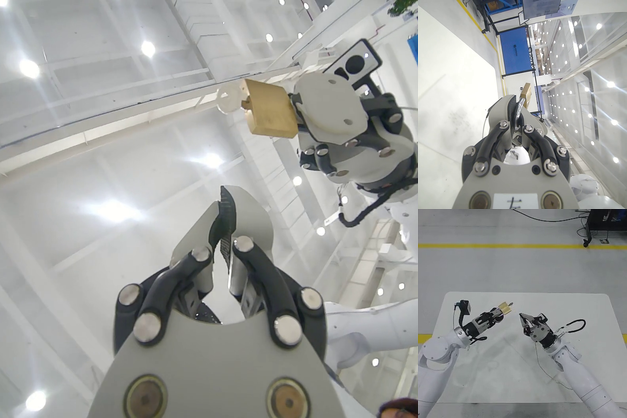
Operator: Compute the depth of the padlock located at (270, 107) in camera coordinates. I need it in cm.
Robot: 12
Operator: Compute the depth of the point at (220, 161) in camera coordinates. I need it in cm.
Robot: 338
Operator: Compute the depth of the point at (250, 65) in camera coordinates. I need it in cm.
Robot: 352
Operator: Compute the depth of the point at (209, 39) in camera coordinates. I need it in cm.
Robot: 316
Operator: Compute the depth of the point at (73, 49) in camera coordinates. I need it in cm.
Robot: 233
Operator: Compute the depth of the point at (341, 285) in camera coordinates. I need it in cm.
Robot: 426
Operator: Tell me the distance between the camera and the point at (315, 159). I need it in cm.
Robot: 17
